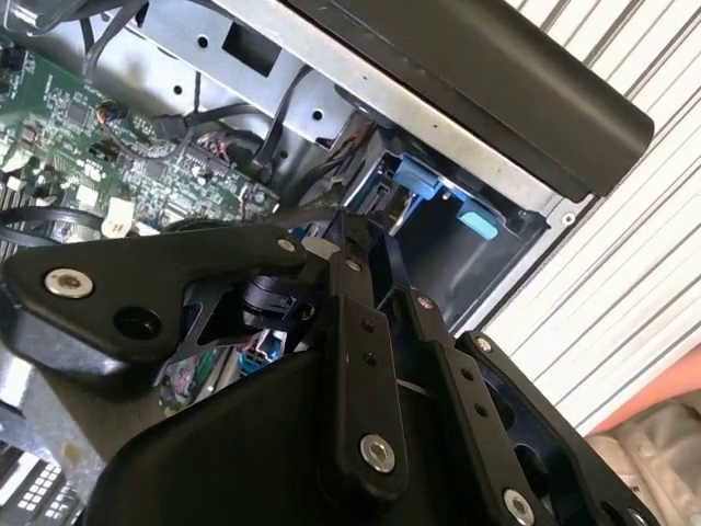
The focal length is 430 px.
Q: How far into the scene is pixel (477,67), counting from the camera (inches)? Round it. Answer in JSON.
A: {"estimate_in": 5}
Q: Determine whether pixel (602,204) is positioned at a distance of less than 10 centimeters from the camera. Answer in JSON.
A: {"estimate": false}
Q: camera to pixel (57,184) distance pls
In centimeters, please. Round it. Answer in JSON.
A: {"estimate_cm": 31}
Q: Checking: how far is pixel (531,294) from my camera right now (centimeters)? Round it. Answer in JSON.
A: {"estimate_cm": 37}
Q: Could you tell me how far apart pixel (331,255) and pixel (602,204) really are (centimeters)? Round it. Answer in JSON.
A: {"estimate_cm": 29}
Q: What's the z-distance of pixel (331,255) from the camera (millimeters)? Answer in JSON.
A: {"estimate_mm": 121}
